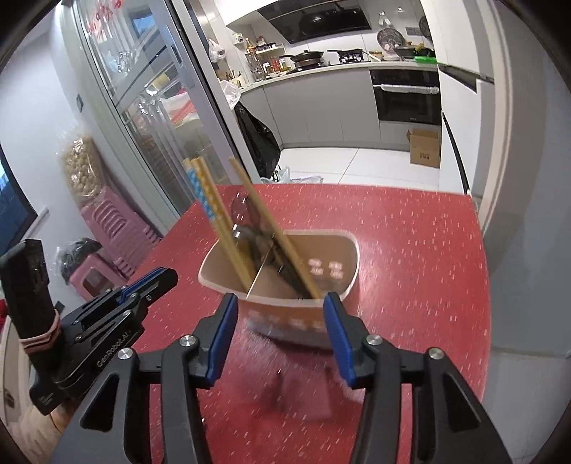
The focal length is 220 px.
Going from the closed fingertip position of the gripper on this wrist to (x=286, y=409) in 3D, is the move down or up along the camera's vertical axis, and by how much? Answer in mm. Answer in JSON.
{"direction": "down", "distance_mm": 159}

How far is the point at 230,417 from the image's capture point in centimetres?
21.1

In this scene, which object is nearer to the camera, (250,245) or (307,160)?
(250,245)

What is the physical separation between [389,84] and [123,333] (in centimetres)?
184.3

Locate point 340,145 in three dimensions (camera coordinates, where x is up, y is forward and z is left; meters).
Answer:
(0.895, 1.812, -0.553)

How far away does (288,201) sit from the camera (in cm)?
49.2

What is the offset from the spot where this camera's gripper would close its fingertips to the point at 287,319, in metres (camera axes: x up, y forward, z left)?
(-0.032, 0.060, -0.006)

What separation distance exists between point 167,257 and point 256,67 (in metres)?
2.259

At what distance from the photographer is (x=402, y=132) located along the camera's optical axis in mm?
1396

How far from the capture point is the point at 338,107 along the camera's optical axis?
153.9 cm

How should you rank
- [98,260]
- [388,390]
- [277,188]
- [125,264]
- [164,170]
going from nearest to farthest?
[388,390] → [277,188] → [164,170] → [98,260] → [125,264]

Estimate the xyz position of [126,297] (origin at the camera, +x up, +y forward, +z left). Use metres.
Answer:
(-0.044, 0.146, 0.126)

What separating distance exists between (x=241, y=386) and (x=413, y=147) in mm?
1710

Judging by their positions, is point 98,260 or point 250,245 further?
point 98,260

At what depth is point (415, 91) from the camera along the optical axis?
106.3 cm

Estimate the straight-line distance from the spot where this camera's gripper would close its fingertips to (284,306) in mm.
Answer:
39

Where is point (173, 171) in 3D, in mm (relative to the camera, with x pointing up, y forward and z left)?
(301, 812, 443)

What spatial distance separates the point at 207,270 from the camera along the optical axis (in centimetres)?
21.3

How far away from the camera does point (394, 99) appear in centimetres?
122.7

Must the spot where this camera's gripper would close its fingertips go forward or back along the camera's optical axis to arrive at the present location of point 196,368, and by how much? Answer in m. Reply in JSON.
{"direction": "back", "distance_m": 0.062}

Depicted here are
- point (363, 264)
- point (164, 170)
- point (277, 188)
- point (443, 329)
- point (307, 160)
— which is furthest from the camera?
point (307, 160)

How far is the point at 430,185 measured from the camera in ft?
3.826

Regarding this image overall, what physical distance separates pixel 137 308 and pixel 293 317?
126mm

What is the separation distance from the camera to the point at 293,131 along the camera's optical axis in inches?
77.24

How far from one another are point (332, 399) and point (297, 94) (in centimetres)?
206.9

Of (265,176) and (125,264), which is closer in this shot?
(265,176)

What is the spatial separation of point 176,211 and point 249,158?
2.439ft
